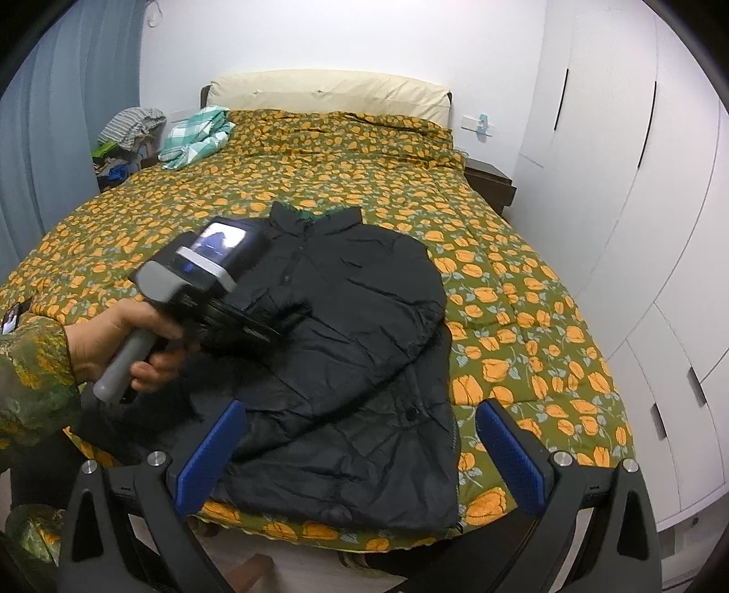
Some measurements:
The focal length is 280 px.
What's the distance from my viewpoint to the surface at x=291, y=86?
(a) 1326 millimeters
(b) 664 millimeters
(a)
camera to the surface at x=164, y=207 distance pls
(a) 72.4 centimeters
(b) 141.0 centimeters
(a)
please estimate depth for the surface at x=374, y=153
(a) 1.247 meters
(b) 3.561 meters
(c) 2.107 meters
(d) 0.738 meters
(a)
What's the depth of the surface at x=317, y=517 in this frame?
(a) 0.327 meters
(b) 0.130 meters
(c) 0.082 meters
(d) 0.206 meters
(d)
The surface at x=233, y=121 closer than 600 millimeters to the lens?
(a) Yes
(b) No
(b)
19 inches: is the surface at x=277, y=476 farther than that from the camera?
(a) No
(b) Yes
(a)
